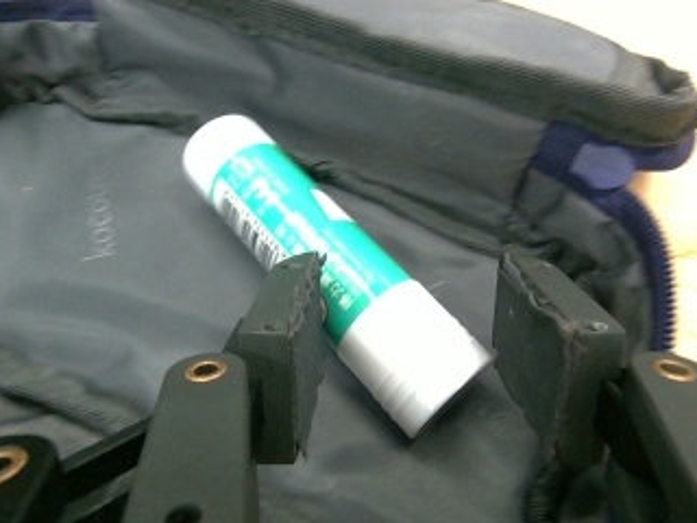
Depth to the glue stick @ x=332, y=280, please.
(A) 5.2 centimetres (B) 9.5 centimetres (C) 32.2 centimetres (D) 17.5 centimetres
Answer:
B
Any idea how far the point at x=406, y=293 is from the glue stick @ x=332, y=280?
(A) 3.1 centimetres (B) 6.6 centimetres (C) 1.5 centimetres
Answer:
C
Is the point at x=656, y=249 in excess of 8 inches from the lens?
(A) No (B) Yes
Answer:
A
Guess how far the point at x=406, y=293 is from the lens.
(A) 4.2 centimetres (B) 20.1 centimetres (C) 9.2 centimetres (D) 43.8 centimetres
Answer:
C
